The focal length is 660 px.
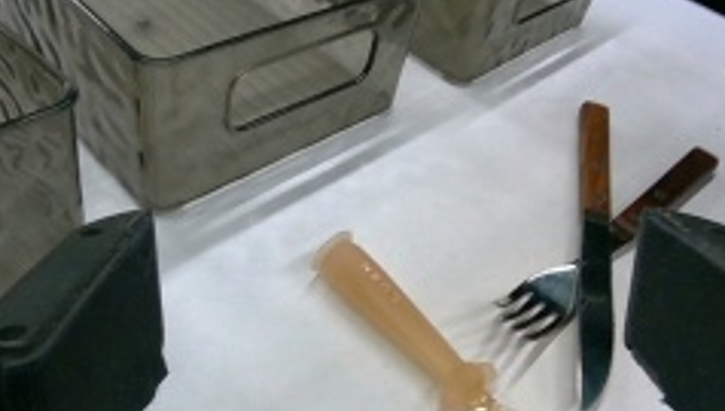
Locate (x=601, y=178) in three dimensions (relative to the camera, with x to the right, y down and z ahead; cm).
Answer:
(11.8, -1.4, 33.0)

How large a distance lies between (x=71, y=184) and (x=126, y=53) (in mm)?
48

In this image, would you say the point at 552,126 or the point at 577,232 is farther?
the point at 552,126

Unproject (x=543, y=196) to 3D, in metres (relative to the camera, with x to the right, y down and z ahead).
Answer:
(0.089, -0.005, 0.329)

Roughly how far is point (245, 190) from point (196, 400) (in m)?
0.10

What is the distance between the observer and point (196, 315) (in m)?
0.24

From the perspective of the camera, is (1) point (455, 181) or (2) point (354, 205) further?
(1) point (455, 181)

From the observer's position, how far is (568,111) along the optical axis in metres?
0.39

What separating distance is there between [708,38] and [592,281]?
1.030ft

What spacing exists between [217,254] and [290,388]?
6.6 cm

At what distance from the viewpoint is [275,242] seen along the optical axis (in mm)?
275

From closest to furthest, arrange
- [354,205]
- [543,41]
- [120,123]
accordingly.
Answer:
[120,123] < [354,205] < [543,41]

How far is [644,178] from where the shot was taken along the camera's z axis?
35.5 centimetres

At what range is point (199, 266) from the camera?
10.19 inches

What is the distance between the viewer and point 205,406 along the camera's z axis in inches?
8.57

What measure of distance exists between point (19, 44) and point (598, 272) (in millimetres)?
240

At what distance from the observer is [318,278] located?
0.27 meters

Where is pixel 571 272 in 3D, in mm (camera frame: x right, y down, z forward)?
(91, 29, 292)

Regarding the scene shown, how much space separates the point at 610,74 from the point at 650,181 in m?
0.11

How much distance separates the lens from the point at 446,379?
0.775 ft

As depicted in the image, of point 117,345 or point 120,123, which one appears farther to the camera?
point 120,123

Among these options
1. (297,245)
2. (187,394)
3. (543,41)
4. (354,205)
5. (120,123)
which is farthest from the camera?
(543,41)

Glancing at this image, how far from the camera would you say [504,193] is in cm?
32.4
